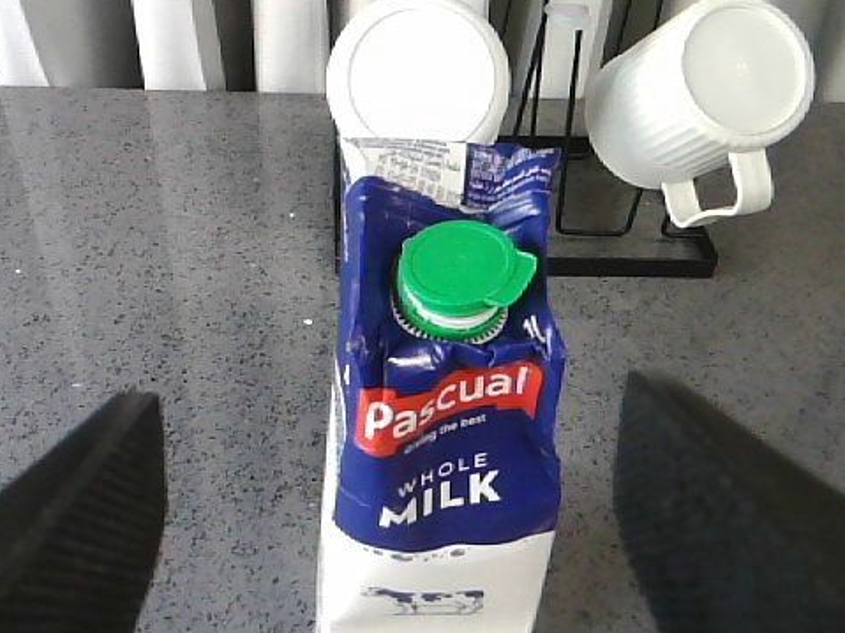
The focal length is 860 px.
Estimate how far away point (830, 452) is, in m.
0.416
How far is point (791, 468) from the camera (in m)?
0.085
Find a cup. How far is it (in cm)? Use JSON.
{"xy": [713, 89], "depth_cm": 40.4}
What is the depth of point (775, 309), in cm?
49.3
